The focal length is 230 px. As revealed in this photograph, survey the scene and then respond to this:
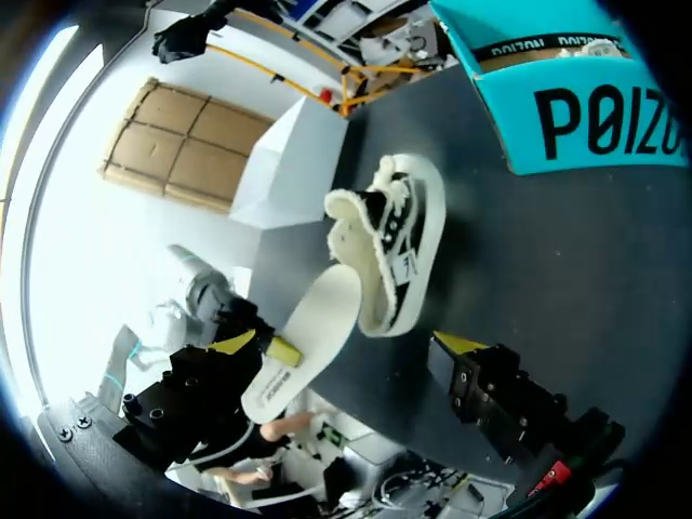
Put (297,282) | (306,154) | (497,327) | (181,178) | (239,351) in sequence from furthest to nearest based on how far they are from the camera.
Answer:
(181,178), (297,282), (306,154), (497,327), (239,351)

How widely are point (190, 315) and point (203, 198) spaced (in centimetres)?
122.1

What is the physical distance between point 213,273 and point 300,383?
22.9 centimetres

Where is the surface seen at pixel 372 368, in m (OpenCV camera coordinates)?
(0.040, 0.167, 0.315)

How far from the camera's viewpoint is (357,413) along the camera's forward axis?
0.31 m

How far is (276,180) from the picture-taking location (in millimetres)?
427

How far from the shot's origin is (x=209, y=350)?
2.94 inches

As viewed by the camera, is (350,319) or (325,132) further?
(325,132)

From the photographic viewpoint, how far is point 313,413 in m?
1.28

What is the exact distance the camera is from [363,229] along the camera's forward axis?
0.992ft

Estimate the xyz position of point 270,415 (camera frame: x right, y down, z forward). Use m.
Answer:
(-0.092, 0.196, 0.222)

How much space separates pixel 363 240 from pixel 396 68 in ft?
6.54

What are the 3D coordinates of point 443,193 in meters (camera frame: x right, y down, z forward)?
(0.133, -0.087, 0.283)

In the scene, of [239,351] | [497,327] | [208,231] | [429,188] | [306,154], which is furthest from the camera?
[208,231]

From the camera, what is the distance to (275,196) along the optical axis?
429 mm

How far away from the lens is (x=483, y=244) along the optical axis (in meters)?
0.24

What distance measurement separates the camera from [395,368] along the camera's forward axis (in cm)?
28.6

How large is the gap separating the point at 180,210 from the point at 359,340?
1.51 metres

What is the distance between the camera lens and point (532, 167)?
185 mm

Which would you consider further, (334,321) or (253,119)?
(253,119)

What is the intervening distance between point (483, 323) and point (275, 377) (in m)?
0.26

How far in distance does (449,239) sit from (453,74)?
0.35 metres

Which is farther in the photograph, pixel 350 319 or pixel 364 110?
pixel 364 110
